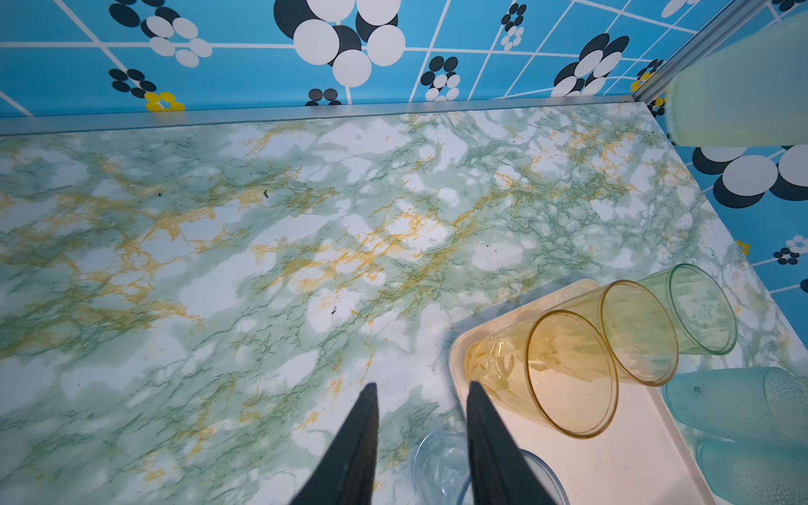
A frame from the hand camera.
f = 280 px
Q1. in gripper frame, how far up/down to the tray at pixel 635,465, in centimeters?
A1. 30.6 cm down.

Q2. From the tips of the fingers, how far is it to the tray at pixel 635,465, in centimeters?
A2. 42.8 cm.

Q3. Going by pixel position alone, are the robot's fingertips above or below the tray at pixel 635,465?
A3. Above.

